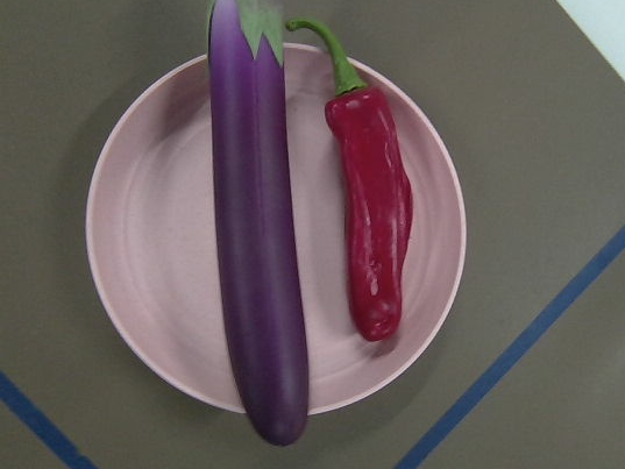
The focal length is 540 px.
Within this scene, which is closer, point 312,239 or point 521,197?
point 312,239

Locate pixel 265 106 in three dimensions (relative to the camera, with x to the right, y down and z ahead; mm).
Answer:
(-22, -61, 259)

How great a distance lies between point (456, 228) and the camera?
0.294 metres

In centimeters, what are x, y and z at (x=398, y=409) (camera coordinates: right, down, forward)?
(5.0, 10.1, 31.1)

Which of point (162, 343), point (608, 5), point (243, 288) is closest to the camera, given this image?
point (243, 288)

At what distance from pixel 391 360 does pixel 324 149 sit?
0.123 metres

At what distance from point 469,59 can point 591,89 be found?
0.084 meters

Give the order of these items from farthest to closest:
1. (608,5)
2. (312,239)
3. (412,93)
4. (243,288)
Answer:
(608,5)
(412,93)
(312,239)
(243,288)

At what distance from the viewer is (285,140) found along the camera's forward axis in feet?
0.880

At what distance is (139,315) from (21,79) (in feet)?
0.481

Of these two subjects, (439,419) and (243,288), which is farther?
(439,419)

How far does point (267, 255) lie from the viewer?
0.257 metres

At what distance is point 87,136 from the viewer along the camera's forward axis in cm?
30.5

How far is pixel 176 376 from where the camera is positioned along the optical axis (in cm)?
27.5

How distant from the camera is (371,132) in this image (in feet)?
0.905

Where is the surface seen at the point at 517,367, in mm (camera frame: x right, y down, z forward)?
(123, 80, 320)

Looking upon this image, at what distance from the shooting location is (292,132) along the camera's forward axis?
0.309 metres

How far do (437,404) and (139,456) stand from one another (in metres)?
0.169

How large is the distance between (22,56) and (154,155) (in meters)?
0.092

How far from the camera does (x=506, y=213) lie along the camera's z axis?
0.327 metres

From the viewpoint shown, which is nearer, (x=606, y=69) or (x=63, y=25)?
(x=63, y=25)

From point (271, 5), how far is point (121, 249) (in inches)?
5.74

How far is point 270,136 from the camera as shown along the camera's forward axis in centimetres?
26.0
